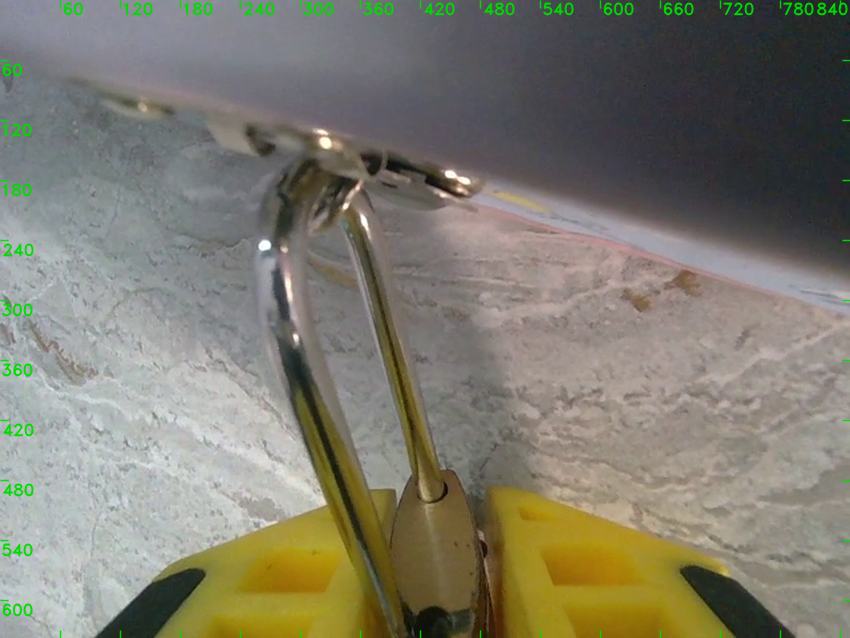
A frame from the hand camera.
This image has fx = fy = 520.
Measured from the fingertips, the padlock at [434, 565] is 0.02 m away.
